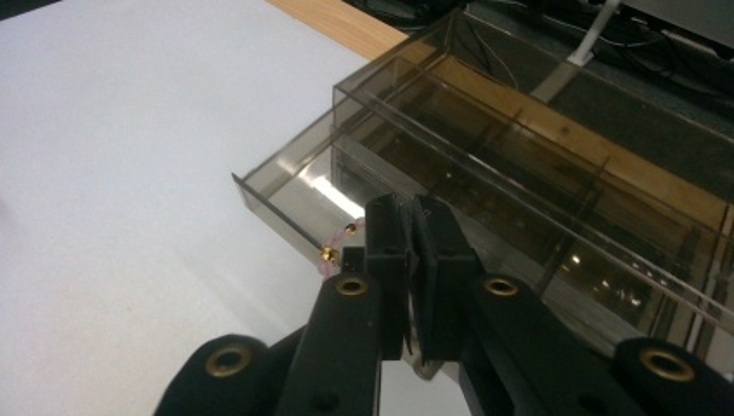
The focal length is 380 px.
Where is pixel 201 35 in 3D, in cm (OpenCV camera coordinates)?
(-17.9, -18.7, 40.6)

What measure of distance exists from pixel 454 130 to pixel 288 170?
163 mm

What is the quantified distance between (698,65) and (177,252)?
2079mm

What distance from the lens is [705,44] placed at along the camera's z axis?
1.57 metres

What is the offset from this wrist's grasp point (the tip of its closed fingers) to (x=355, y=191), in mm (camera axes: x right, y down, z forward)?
(-17, -19, 170)

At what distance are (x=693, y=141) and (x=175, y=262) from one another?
34.7cm

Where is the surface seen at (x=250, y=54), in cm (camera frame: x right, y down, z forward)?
(-12.2, -16.1, 39.4)

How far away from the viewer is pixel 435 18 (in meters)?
1.60

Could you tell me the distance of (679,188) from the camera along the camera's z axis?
0.831 feet

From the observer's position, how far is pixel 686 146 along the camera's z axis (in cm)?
23.8

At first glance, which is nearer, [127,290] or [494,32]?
[127,290]

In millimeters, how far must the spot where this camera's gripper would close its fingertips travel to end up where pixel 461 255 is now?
37

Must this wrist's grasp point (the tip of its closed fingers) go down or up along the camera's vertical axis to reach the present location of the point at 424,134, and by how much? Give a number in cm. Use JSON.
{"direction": "up", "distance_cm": 4.6}

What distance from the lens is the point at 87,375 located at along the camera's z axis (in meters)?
0.22

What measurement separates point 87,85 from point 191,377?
0.40m

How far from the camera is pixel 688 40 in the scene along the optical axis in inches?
62.88

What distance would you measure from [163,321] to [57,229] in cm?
11.2

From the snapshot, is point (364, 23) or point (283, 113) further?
point (364, 23)

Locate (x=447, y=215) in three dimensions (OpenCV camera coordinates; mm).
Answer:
(21, 2, 96)

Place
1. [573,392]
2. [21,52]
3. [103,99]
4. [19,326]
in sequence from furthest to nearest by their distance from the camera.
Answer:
1. [21,52]
2. [103,99]
3. [19,326]
4. [573,392]

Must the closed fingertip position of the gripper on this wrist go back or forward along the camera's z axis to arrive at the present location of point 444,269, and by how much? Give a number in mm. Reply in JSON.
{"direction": "back", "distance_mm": 36}

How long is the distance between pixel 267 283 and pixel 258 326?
0.097ft

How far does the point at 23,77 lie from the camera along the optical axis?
351 millimetres

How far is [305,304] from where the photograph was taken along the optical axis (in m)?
0.25

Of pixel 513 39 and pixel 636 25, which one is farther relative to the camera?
pixel 636 25

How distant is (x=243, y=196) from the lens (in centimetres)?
19.8

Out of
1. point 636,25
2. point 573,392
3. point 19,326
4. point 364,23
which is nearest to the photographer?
point 573,392
